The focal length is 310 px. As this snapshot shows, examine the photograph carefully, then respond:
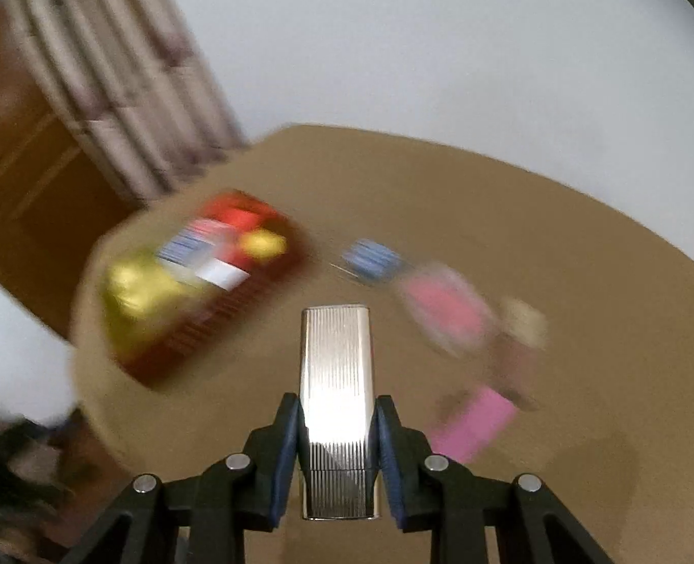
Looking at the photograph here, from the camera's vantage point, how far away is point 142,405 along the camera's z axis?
28.5cm

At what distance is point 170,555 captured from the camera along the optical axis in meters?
0.046

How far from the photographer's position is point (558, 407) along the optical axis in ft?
0.662

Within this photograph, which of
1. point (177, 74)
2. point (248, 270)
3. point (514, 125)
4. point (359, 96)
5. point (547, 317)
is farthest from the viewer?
point (177, 74)

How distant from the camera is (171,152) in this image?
84.2 centimetres

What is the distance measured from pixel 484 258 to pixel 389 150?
277 millimetres

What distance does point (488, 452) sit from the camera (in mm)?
198

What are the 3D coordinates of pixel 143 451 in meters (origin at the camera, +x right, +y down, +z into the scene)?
(-0.223, 0.179, 0.254)

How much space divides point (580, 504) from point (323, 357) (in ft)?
0.779

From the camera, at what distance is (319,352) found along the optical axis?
0.390 feet

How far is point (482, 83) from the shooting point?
1.245 feet

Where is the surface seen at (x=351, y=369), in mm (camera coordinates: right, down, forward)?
(2, 33, 114)

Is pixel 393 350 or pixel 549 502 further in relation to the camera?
pixel 393 350

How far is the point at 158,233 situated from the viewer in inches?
19.31

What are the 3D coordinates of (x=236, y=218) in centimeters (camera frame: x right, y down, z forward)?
(-15.2, -9.2, 41.6)

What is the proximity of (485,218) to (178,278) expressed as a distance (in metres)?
0.385

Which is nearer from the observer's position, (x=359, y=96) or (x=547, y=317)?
(x=547, y=317)

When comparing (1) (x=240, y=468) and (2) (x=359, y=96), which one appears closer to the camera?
(1) (x=240, y=468)

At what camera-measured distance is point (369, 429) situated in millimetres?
102

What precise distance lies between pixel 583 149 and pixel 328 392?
48.2 centimetres

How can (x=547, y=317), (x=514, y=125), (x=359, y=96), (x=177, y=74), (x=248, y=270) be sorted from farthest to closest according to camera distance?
(x=177, y=74)
(x=359, y=96)
(x=514, y=125)
(x=248, y=270)
(x=547, y=317)

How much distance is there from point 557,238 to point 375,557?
0.366m

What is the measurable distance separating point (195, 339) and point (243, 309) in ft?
0.200
